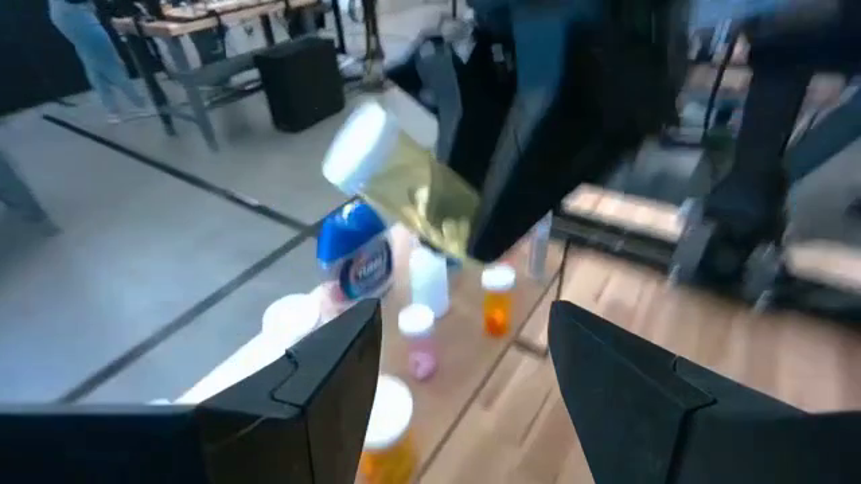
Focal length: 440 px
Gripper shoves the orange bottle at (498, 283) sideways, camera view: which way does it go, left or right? Right
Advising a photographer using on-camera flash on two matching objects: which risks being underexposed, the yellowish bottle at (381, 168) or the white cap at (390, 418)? The white cap
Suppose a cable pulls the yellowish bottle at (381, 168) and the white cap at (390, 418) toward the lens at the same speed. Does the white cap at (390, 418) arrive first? No
